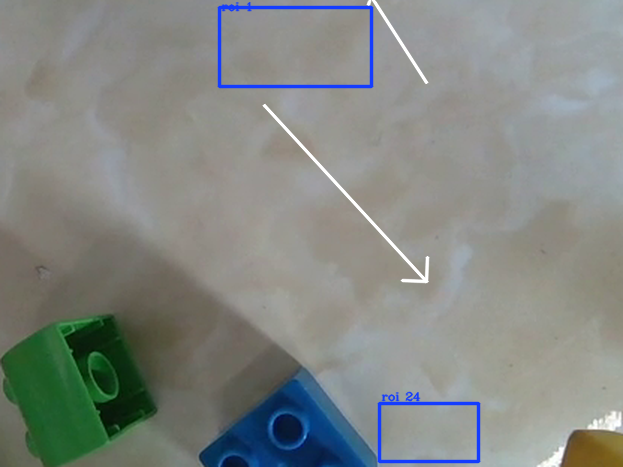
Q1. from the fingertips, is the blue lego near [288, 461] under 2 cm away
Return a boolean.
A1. false

